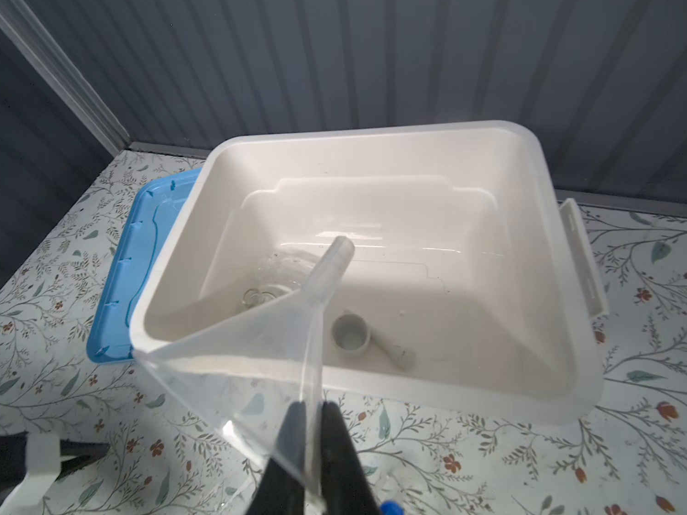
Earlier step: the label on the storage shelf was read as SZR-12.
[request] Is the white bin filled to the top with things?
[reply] No, it's mostly empty.
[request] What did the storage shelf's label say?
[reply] The storage shelf's label said SZR-12.
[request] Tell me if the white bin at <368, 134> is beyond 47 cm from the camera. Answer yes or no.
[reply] No
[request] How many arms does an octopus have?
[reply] Eight arms.
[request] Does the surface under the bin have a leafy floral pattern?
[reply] Yes, it does.
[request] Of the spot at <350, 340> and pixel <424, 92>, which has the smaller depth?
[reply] The spot at <350, 340>, by the look of it.
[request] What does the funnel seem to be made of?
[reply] It seems to be made of translucent plastic.
